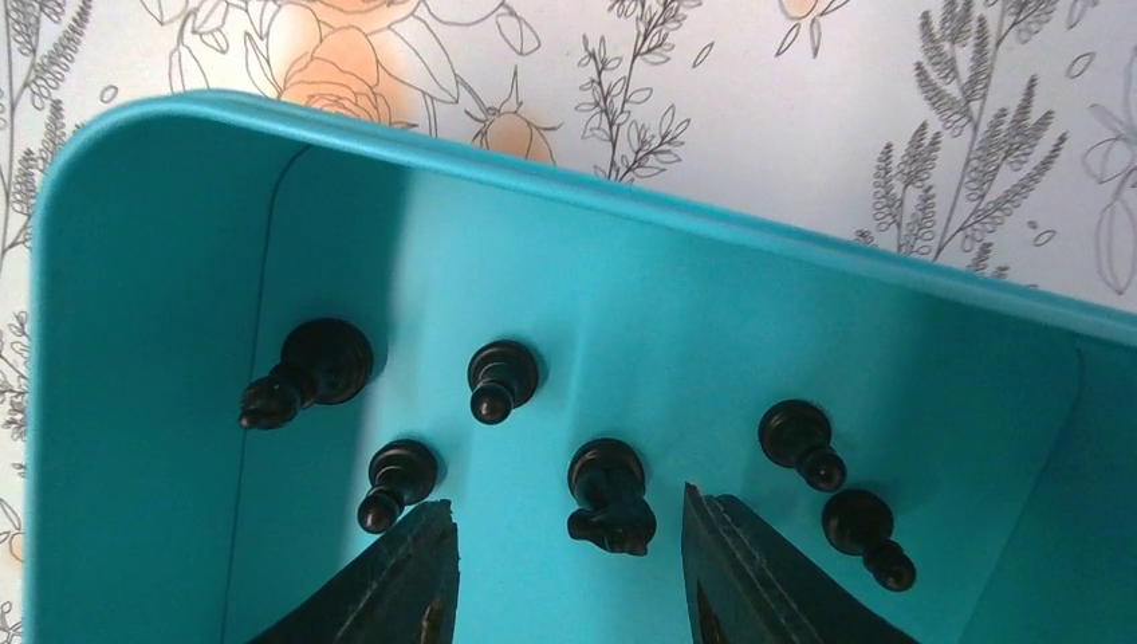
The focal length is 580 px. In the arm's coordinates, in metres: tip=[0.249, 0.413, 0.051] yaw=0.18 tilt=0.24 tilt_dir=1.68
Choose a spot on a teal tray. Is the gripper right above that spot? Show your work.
Teal tray: pixel (161, 269)
Going straight down, the gripper lands at: (581, 443)
Offset right in the picture ≈ -0.068 m
Offset up in the picture ≈ 0.045 m
Picture right, in the arm's axes = (cos(yaw), sin(yaw)) = (cos(0.18), sin(0.18)) = (0.984, 0.179)
Picture up, in the arm's axes = (-sin(yaw), cos(yaw)) = (-0.179, 0.984)
Move = offset right × picture right + offset up × picture up = -0.068 × (0.984, 0.179) + 0.045 × (-0.179, 0.984) = (-0.075, 0.032) m
Goal = tip + move = (0.249, 0.413) + (-0.075, 0.032) = (0.174, 0.445) m
Distance to move = √((-0.075)² + 0.032²) = 0.082 m
Lined up (within 0.02 m)? 0.082 ≥ 0.02, so no
